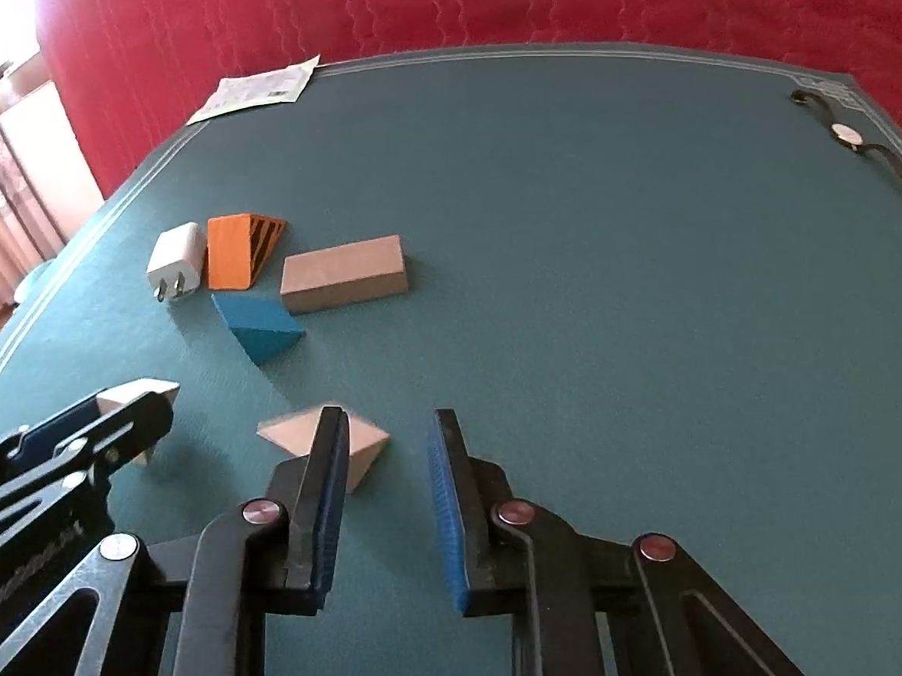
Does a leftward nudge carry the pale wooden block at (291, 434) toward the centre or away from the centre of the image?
Away from the centre
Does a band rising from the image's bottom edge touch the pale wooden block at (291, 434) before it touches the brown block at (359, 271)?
Yes
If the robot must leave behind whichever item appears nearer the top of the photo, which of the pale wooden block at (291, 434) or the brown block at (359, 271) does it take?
The pale wooden block
